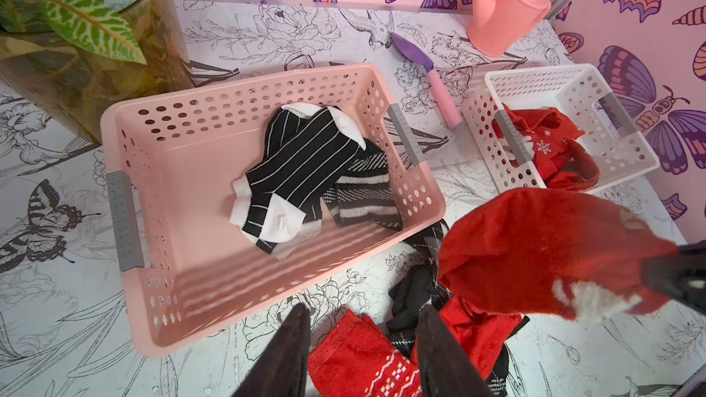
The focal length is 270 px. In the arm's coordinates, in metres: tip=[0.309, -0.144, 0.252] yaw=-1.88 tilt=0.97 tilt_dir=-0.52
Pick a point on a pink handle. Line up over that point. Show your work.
Pink handle: at (450, 113)
Spot straight below the gripper: (302, 316)
Offset right in the image ≈ 0.213 m
Offset up in the image ≈ 0.282 m
Image right, in the arm's axes = (cos(yaw), sin(yaw)) = (cos(-1.88), sin(-1.88)) = (-0.304, -0.953)
Image up, in the arm's axes = (-sin(yaw), cos(yaw)) = (0.953, -0.304)
Move = offset right × image right + offset up × image up = 0.213 × (-0.304, -0.953) + 0.282 × (0.953, -0.304) = (0.204, -0.289) m
Goal = tip + move = (0.309, -0.144) + (0.204, -0.289) = (0.513, -0.433) m
Length of the move = √(0.204² + (-0.289)²) = 0.354 m
Lined up before moving (within 0.02 m)? 0.354 ≥ 0.02, so no
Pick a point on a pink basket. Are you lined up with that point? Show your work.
Pink basket: at (182, 141)
Spot straight below the gripper: (302, 316)
Offset right in the image ≈ -0.159 m
Offset up in the image ≈ 0.175 m
Image right, in the arm's axes = (cos(yaw), sin(yaw)) = (cos(-1.88), sin(-1.88)) = (-0.304, -0.953)
Image up, in the arm's axes = (-sin(yaw), cos(yaw)) = (0.953, -0.304)
Move = offset right × image right + offset up × image up = -0.159 × (-0.304, -0.953) + 0.175 × (0.953, -0.304) = (0.215, 0.098) m
Goal = tip + move = (0.309, -0.144) + (0.215, 0.098) = (0.524, -0.046) m
Length of the move = √(0.215² + 0.098²) = 0.236 m
Lined up (within 0.02 m)? 0.236 ≥ 0.02, so no
